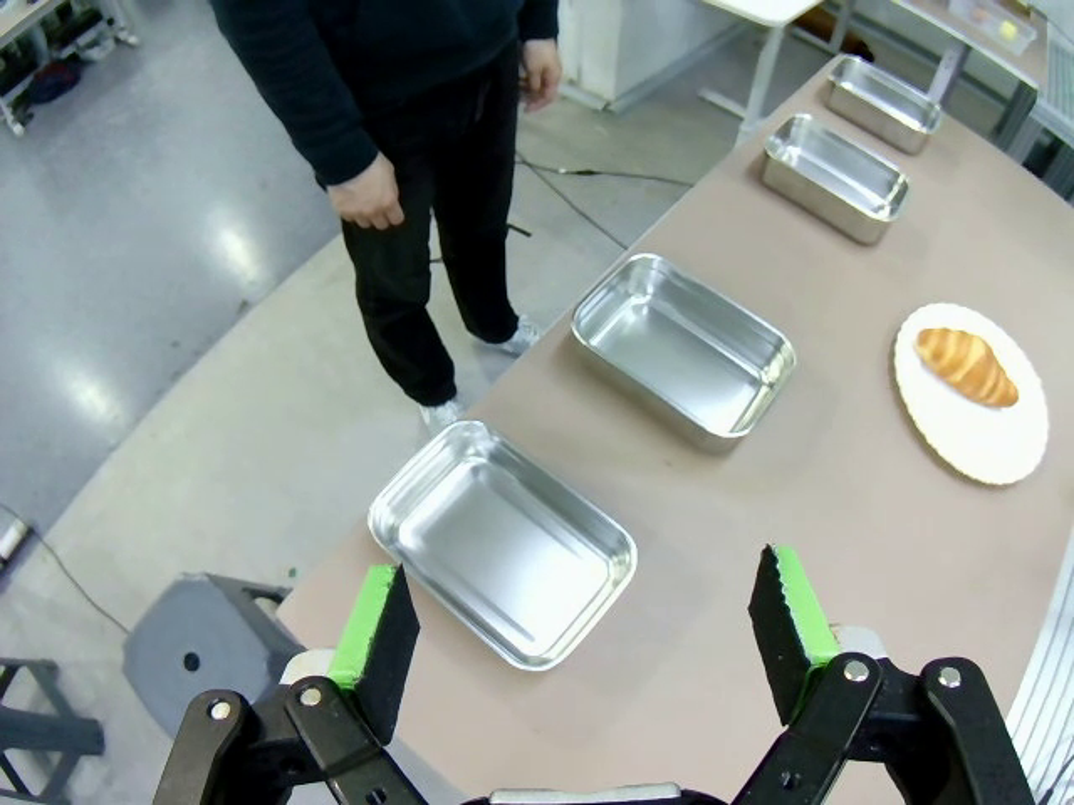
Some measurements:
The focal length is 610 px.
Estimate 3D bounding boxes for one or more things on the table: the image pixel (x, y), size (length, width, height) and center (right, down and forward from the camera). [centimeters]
rectangular metal tray: [524, 560], [18.5, 13.1, 5.2], [-2.6, 11.2, 46.6] cm
rectangular metal tray: [700, 359], [18.8, 14.2, 5.5], [12.8, -4.5, 54.4] cm

